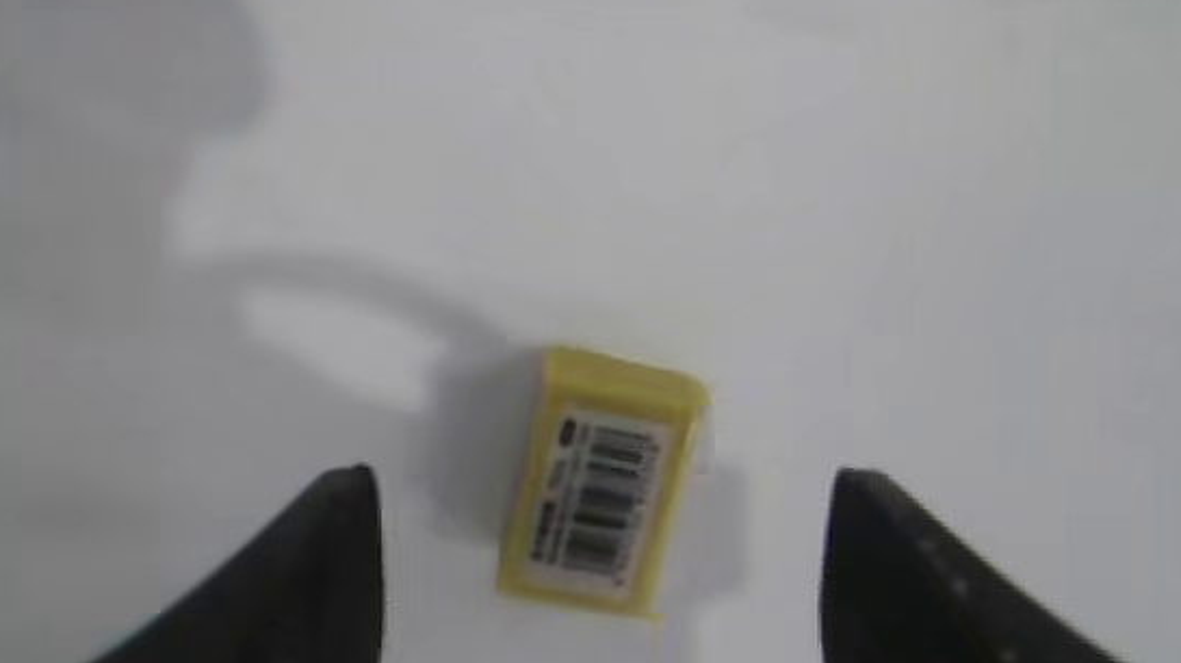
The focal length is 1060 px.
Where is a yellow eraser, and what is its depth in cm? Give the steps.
Pixel: (599, 479)
Endpoints: (573, 605), (629, 360)
Apparent span = sqrt((629 - 573)**2 + (605 - 360)**2) = 251 px
Physical span ~ 3.4 cm
Depth = focal length * physical span / apparent span = 1060 * 3.4 / 251 = 14.4 cm
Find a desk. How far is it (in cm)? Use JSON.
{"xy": [750, 107], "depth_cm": 14.0}
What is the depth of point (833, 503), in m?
0.11
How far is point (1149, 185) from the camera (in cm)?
14.5
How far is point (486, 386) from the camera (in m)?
0.15
